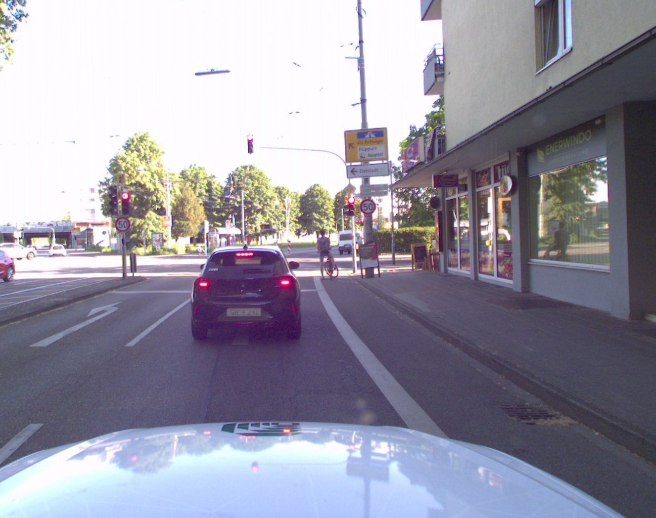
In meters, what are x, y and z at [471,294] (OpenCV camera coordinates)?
(3.00, 0.75, 11.18)

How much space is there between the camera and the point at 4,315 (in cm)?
853

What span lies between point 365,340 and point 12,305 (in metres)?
8.78

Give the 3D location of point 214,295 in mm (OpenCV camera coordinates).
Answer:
(-1741, 539, 7024)

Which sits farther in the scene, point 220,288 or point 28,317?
point 28,317

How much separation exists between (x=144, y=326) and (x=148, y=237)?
52.8 m

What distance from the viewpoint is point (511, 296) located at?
1056cm

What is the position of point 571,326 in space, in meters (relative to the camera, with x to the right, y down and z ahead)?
(3.32, 0.92, 7.43)

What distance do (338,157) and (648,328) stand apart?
12.3 metres

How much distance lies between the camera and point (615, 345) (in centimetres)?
633

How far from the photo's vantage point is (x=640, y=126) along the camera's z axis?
7.78 meters

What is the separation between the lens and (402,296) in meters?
11.6

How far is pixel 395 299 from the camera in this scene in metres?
11.1

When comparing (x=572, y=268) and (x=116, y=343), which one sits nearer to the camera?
(x=116, y=343)

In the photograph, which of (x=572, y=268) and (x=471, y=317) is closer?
(x=471, y=317)

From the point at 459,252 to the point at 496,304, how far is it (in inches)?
262

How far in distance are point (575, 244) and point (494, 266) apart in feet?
9.11

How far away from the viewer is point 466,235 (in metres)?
16.1

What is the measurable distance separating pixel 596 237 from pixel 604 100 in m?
3.21

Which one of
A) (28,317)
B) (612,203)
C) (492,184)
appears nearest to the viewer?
(612,203)

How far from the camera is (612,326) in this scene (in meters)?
7.37

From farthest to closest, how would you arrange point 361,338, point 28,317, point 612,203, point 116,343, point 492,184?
1. point 492,184
2. point 28,317
3. point 612,203
4. point 361,338
5. point 116,343

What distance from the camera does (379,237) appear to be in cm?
3768
